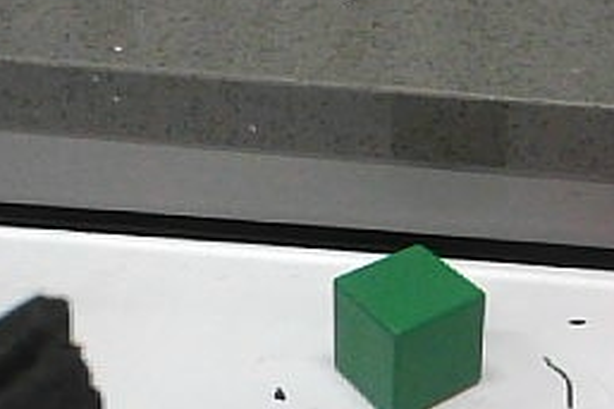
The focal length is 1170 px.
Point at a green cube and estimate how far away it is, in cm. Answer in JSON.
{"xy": [409, 319], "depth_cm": 48.0}
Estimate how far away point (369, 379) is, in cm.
50.0
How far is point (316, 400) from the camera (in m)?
0.507
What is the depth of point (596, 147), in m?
0.568
